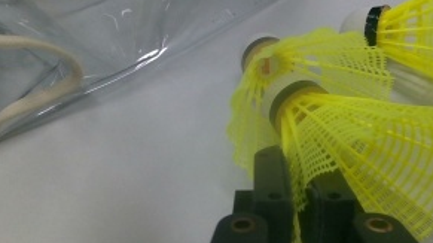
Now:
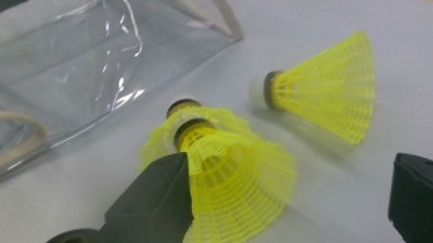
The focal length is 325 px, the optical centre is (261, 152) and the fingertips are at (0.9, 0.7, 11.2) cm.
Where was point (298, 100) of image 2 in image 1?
[413, 47]
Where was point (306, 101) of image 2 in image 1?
[424, 49]
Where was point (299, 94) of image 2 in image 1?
[415, 39]
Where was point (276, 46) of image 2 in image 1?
out of view
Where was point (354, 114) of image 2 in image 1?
out of view
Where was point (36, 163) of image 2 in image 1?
[69, 110]
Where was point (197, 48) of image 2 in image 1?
out of view
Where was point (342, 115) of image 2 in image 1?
out of view
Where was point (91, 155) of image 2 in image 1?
[135, 105]
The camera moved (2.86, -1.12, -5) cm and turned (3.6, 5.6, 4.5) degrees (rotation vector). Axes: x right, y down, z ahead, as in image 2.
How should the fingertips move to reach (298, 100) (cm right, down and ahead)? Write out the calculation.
In image 1: (413, 47)
Lens distortion: small
Without the rotation = (413, 47) rotated by (-3.6, -5.6, -4.5) degrees = (366, 63)
Shift in x = 366 - 298 = 68 px
Pixels from centre = 366 - 261 = 105 px
Depth = (focal length * move right - pixels from centre * move ahead) / shift = (325 * 2.86 - 105 * (-5)) / 68 = (929.5 - (-525)) / 68 = 1454.5 / 68 = 21.4 cm
Right of the camera = (x - centre x) * depth / focal length = (298 - 261) * 21.4 / 325 = 2.4 cm
Down from the camera = (y - centre y) * depth / focal length = (100 - 152) * 21.4 / 325 = -3.4 cm
Offset = (right, down, depth) - fingertips = (2.4, -3.4, 21.4) - (0.9, 0.7, 11.2) = (1.5, -4.1, 10.2) cm
Is that point where the fingertips would close? no
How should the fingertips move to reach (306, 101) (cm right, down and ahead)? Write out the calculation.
In image 1: (424, 49)
Lens distortion: small
Without the rotation = (424, 49) rotated by (-3.6, -5.6, -4.5) degrees = (376, 64)
Shift in x = 376 - 306 = 70 px
Pixels from centre = 376 - 261 = 115 px
Depth = (focal length * move right - pixels from centre * move ahead) / shift = (325 * 2.86 - 115 * (-5)) / 70 = (929.5 - (-575)) / 70 = 1504.5 / 70 = 21.5 cm
Right of the camera = (x - centre x) * depth / focal length = (306 - 261) * 21.5 / 325 = 3.0 cm
Down from the camera = (y - centre y) * depth / focal length = (101 - 152) * 21.5 / 325 = -3.4 cm
Offset = (right, down, depth) - fingertips = (3.0, -3.4, 21.5) - (0.9, 0.7, 11.2) = (2.1, -4.1, 10.3) cm
Is that point where the fingertips would close? no
